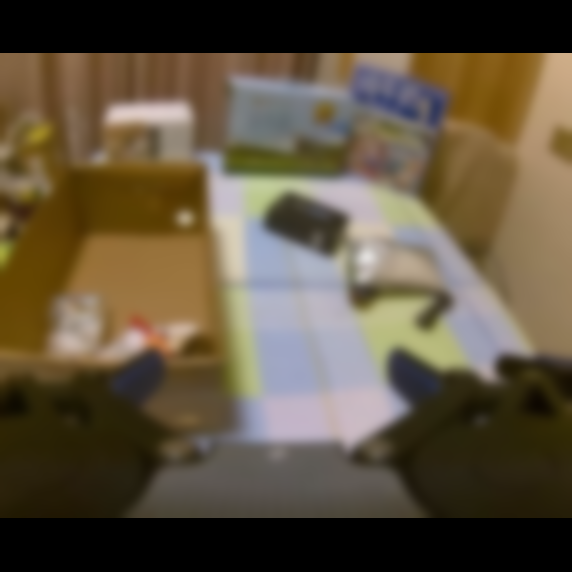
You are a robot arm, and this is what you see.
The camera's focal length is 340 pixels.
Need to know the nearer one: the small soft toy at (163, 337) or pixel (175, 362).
pixel (175, 362)
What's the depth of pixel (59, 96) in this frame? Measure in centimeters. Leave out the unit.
118.8
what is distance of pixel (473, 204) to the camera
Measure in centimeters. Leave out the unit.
96.0
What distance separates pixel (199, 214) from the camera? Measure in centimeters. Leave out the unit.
51.2
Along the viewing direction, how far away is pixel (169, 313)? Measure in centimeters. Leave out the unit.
41.5
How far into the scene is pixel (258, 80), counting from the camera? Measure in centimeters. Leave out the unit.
63.6
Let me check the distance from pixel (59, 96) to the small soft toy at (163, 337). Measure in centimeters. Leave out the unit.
161.7
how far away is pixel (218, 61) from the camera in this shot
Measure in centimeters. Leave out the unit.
131.0
